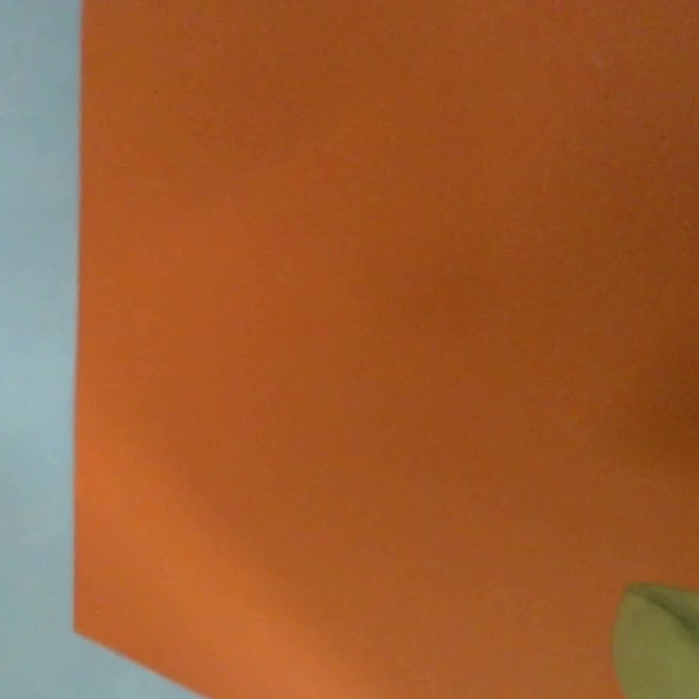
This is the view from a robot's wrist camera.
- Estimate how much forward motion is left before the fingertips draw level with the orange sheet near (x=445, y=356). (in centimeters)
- The orange sheet near (x=445, y=356): 4.3 cm.
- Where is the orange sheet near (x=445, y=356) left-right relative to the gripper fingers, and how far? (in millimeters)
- 28 mm right.
